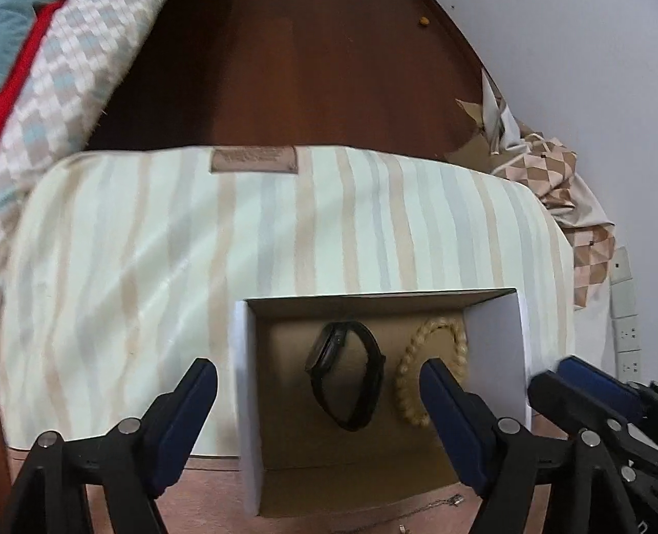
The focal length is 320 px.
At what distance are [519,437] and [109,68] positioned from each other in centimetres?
53.6

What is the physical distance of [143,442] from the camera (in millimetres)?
63

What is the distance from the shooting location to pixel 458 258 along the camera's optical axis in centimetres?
25.9

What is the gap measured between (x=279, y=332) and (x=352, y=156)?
0.165 meters

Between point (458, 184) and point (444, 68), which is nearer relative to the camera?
point (458, 184)

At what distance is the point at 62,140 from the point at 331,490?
17.09 inches

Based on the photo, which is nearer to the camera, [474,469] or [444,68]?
[474,469]

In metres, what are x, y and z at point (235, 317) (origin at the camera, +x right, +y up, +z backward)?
(-0.047, -0.025, -0.151)

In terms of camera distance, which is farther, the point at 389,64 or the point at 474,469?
the point at 389,64

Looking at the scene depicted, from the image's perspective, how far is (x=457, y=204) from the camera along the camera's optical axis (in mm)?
273

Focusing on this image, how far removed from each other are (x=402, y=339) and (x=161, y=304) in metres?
0.182

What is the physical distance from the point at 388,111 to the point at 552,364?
87.5 centimetres

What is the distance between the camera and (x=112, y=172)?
0.753ft

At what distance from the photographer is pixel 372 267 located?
0.245m

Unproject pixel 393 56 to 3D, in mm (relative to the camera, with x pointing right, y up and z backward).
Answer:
(253, 808, -991)

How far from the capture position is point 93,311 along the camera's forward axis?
0.630 ft

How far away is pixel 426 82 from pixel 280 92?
0.541m

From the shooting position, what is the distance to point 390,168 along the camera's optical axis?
0.271 meters

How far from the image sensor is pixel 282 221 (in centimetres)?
23.8

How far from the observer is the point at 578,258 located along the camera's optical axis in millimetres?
556

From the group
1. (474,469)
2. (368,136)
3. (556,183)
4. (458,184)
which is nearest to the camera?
(474,469)

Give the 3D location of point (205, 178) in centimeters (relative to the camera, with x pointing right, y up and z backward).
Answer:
(-10.1, 7.4, -23.6)

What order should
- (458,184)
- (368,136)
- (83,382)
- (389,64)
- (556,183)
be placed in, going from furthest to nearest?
(389,64), (368,136), (556,183), (458,184), (83,382)
